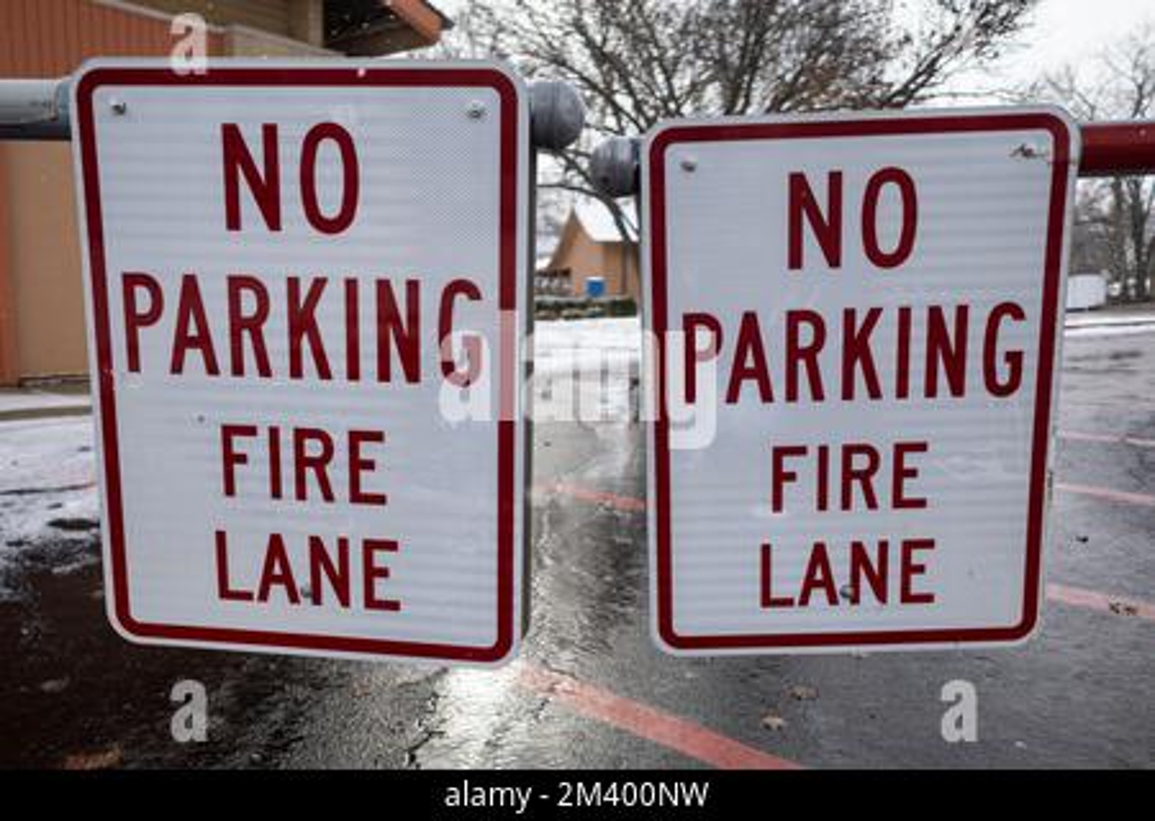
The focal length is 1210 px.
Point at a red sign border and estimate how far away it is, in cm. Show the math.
Pixel: (504, 306)
Edge pixels: (273, 65), (350, 650)
Apparent size = sqrt((350 - 273)**2 + (650 - 65)**2) = 590 px
True size ~ 60.0 cm
Depth = focal length * true size / apparent size = 1210 * 60.0 / 590 = 123.1 cm
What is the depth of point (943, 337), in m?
1.255
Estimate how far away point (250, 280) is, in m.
1.254
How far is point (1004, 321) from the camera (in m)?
1.251
